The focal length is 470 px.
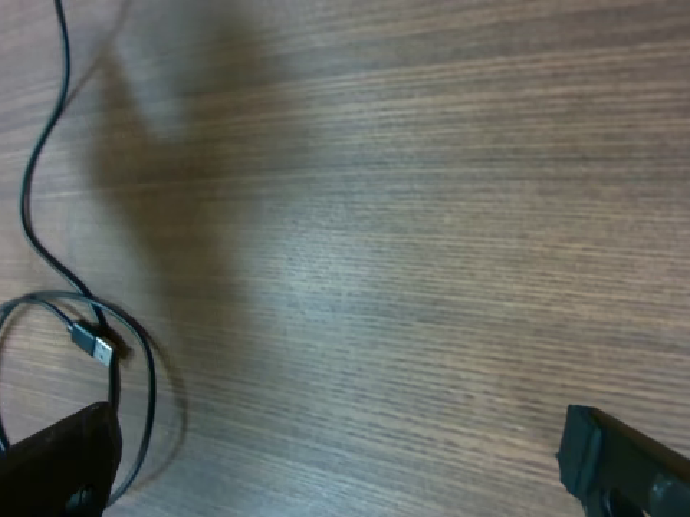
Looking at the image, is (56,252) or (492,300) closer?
(492,300)

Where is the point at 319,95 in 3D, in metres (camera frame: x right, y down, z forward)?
(-0.011, -0.071, 0.202)

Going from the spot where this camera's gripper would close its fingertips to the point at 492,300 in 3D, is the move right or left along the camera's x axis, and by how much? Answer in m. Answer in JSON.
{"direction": "right", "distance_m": 0.054}

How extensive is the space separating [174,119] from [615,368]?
22.3cm

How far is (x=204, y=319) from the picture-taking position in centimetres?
22.6

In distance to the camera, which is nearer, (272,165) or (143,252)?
(272,165)

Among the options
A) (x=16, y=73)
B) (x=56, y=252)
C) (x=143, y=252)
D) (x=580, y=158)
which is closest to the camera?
(x=580, y=158)

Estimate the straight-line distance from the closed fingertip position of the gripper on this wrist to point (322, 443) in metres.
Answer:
0.11

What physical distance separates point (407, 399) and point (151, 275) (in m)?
0.14

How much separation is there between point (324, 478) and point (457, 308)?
0.09 meters

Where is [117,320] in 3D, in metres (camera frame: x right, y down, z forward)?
(-0.123, 0.034, 0.251)

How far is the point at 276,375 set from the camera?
20.8cm

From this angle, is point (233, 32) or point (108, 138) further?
point (108, 138)

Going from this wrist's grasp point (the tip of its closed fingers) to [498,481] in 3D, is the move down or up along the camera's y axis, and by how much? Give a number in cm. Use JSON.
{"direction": "down", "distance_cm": 4.7}

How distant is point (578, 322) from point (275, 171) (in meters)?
0.14

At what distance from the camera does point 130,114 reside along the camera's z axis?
9.86 inches

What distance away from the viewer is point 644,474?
7.2cm

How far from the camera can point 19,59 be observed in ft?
0.96

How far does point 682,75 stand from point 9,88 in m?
0.36

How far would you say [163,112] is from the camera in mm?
240

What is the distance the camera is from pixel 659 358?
14.8cm

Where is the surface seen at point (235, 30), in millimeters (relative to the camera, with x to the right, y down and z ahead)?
(-53, -109, 222)

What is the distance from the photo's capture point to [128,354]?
0.25m

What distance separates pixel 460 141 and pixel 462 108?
1.3 cm

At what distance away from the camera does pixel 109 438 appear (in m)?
0.09

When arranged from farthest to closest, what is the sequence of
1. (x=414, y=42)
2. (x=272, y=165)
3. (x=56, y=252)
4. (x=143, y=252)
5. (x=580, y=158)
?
(x=56, y=252) > (x=143, y=252) > (x=272, y=165) > (x=414, y=42) > (x=580, y=158)

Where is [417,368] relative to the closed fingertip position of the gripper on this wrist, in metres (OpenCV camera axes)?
(0.028, 0.008, 0.087)
